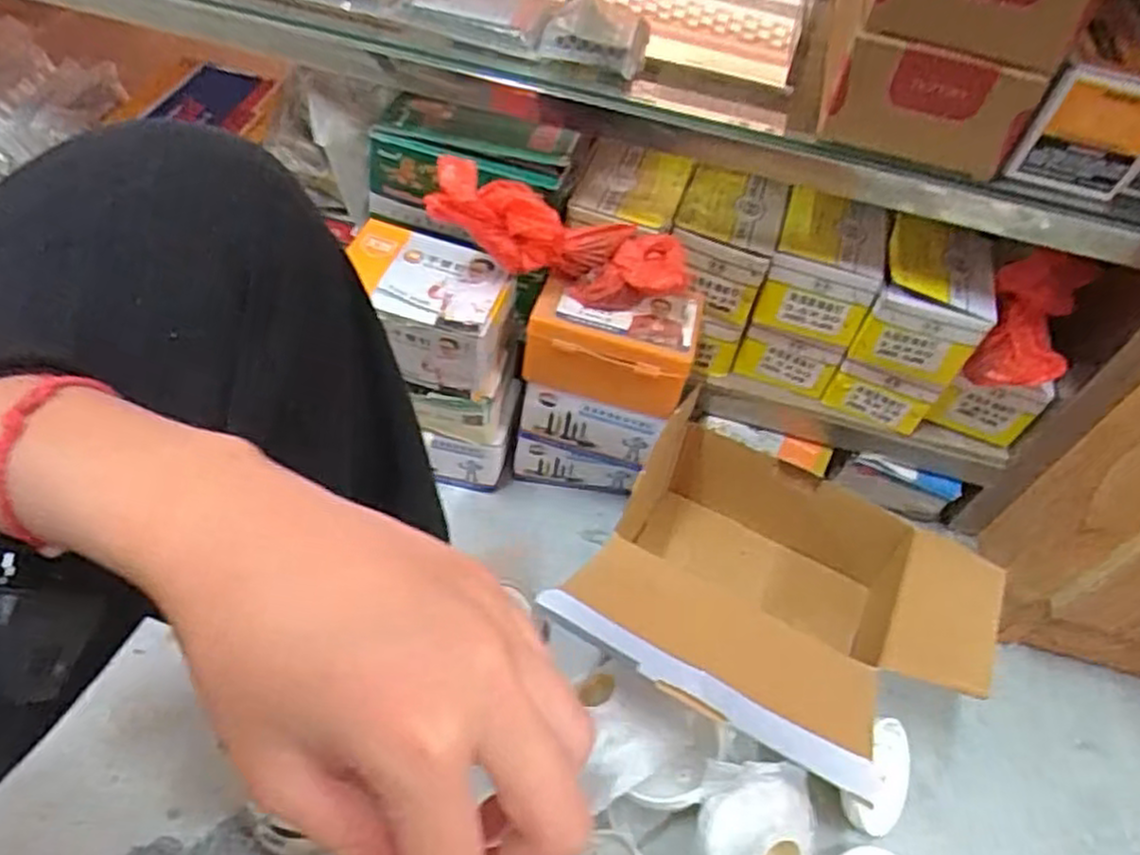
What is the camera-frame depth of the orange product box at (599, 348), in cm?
59.0
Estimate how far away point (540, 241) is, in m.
0.506
